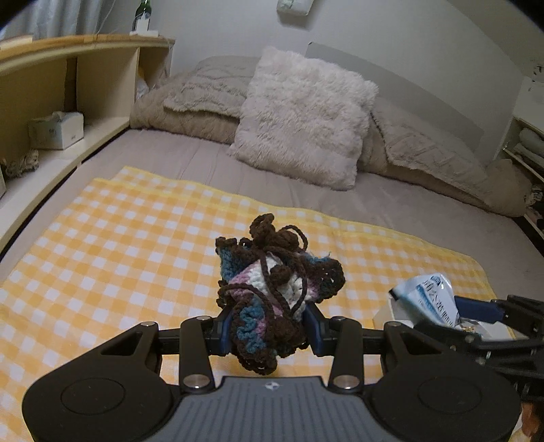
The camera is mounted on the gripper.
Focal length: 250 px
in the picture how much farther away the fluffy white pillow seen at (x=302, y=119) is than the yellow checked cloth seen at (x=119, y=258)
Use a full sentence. Taking the yellow checked cloth seen at (x=119, y=258) as the reference, the fluffy white pillow seen at (x=302, y=119) is farther away by 26.6 cm.
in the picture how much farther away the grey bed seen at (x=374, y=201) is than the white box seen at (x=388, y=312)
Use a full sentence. Taking the white box seen at (x=388, y=312) as the reference, the grey bed seen at (x=374, y=201) is farther away by 34.8 cm.
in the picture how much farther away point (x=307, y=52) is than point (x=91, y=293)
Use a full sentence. Taking point (x=91, y=293) as the reference, point (x=307, y=52) is farther away by 56.5 cm.
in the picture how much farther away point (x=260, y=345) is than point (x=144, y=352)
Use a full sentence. Taking point (x=144, y=352) as the reference, point (x=260, y=345) is farther away by 4.7 cm.
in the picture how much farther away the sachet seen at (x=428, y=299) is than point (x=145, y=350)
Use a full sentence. Taking point (x=145, y=350) as the reference, the sachet seen at (x=428, y=299) is farther away by 11.1 cm.
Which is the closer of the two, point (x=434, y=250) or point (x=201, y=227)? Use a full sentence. Point (x=434, y=250) and point (x=201, y=227) differ in depth, and the closer of them is point (x=201, y=227).
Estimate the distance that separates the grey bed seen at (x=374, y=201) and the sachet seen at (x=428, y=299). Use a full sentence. The actual distance between the grey bed seen at (x=374, y=201) and the sachet seen at (x=428, y=299) is close to 53.7 cm.
